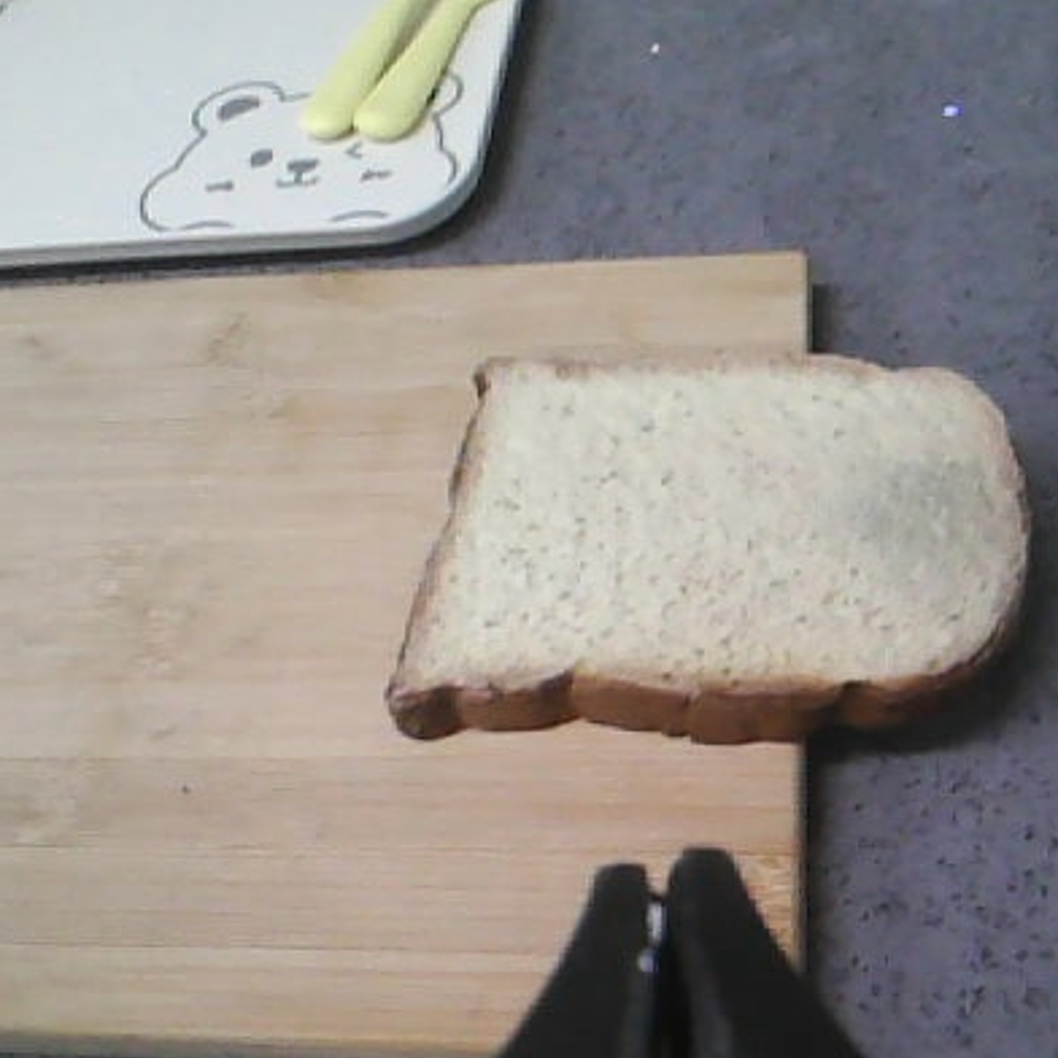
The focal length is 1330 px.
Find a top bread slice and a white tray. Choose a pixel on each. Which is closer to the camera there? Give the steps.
Top bread slice: at (719, 546), depth ≈ 30.3 cm
White tray: at (33, 120), depth ≈ 51.8 cm
Compare the depths: 30.3 < 51.8
Closer: top bread slice
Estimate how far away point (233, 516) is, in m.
0.354
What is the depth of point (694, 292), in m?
0.384
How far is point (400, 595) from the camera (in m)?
0.330
